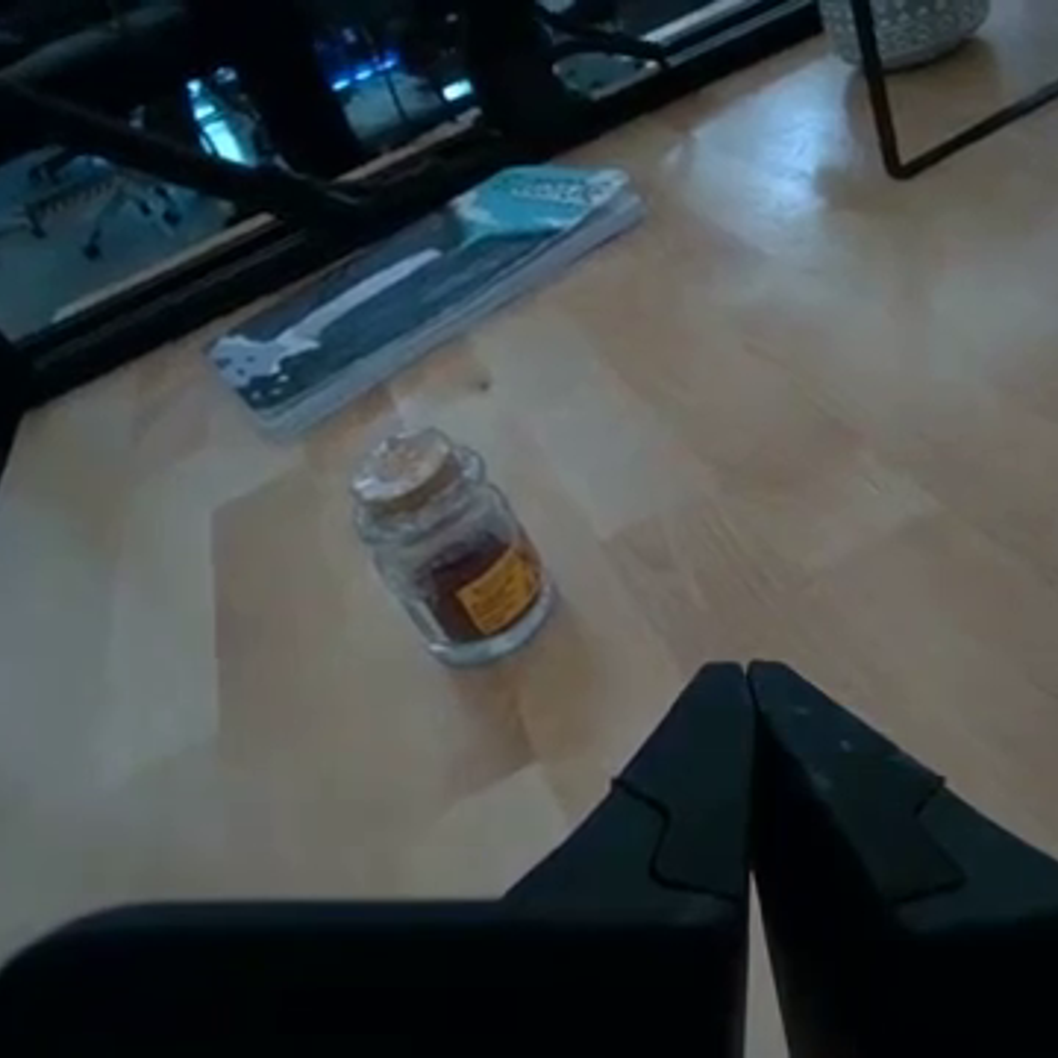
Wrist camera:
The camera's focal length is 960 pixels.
How much is the width of the jar near (442, 530)?
Answer: 1.5 inches
depth from camera for the jar near (442, 530)
Answer: 9.9 inches
How long is the jar near (442, 530) please?
Answer: 2.6 inches
what is distance between the book near (433, 277) and the jar near (442, 530)
Answer: 10.8 inches
Report the depth value at the book near (433, 277).
Answer: 19.1 inches
